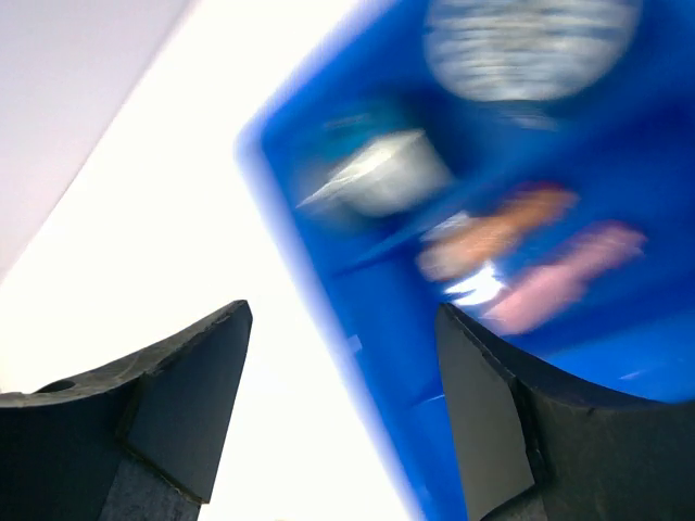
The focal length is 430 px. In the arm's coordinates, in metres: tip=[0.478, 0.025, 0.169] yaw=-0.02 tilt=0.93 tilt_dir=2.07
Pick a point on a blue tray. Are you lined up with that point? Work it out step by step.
Blue tray: at (619, 145)
Where the gripper would land if lowered straight down: (468, 270)
Error right in the picture: about 0.076 m
Error up in the picture: about 0.070 m
Picture right, in the arm's axes = (cos(yaw), sin(yaw)) = (cos(-0.02), sin(-0.02)) = (1.000, -0.020)
Picture up, in the arm's axes = (-sin(yaw), cos(yaw)) = (0.020, 1.000)
Move = error right * picture right + error up * picture up = 0.076 * (1.000, -0.020) + 0.070 * (0.020, 1.000) = (0.077, 0.068) m
Target = tip + move = (0.478, 0.025) + (0.077, 0.068) = (0.555, 0.093) m
Length of the move = sqrt(0.077^2 + 0.068^2) = 0.103 m
Lined up (within 0.02 m)? 0.103 >= 0.02, so no
